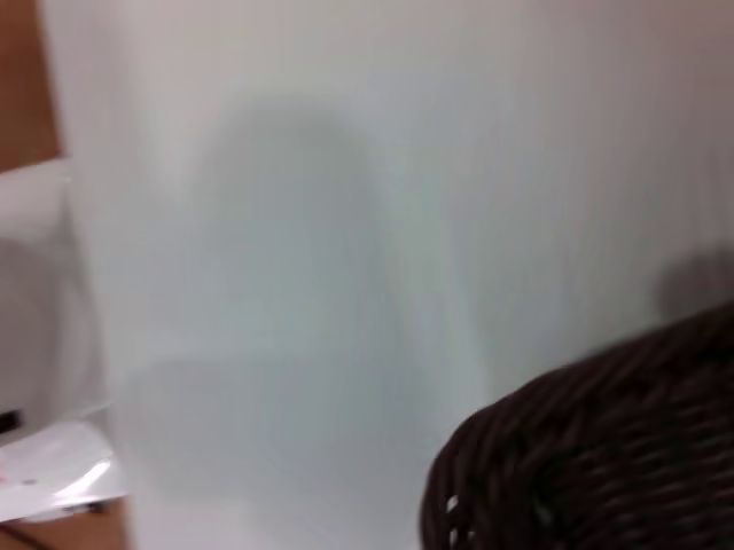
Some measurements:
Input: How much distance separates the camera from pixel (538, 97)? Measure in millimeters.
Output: About 245 mm.
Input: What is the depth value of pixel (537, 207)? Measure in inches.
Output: About 9.7 in.
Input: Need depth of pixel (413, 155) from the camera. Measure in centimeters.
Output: About 26.1 cm.
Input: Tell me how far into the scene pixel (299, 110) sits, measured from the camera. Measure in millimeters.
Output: About 285 mm.
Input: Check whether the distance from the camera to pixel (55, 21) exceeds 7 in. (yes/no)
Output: Yes.
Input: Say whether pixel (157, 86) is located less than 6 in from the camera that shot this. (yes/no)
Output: No.
